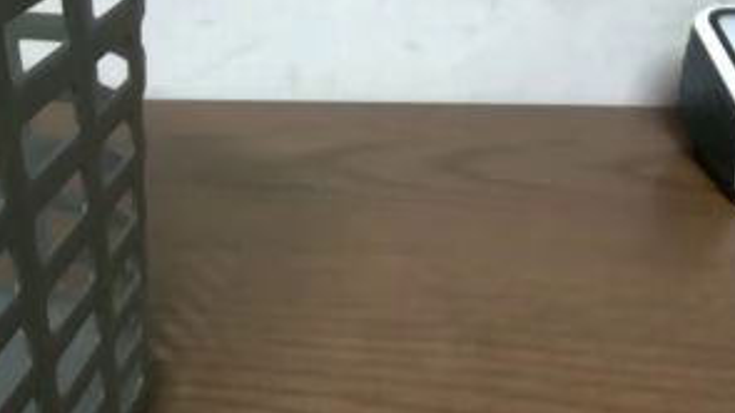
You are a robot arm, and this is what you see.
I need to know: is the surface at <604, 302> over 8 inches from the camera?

Yes.

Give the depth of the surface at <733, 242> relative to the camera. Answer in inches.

I'd estimate 17.7 inches.

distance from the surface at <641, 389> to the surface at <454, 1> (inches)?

Looks like 12.7 inches.

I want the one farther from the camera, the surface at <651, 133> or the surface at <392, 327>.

It's the surface at <651, 133>.

